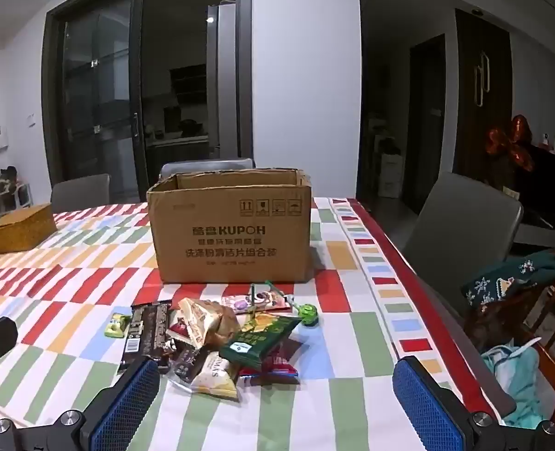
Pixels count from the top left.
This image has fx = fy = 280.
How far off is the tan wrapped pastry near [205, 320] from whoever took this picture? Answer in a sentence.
The depth of the tan wrapped pastry near [205, 320] is 27.6 centimetres.
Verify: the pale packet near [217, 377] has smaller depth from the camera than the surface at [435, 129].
yes
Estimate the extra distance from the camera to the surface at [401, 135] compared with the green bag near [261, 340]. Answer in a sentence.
The camera's distance to the surface at [401, 135] is greater than its distance to the green bag near [261, 340] by 315.9 centimetres.
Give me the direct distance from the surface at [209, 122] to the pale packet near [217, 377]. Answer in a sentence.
The distance of the surface at [209, 122] from the pale packet near [217, 377] is about 177.9 centimetres.
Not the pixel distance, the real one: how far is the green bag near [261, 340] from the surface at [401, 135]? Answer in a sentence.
Between the green bag near [261, 340] and the surface at [401, 135], the distance is 380.6 centimetres.
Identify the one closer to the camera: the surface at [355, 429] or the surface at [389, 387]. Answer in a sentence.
Measured from the camera, the closer of the surface at [355, 429] and the surface at [389, 387] is the surface at [355, 429].
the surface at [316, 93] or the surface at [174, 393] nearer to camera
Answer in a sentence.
The surface at [316, 93] and the surface at [174, 393] differ in depth, and the closer of them is the surface at [174, 393].
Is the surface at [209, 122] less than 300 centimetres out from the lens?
yes
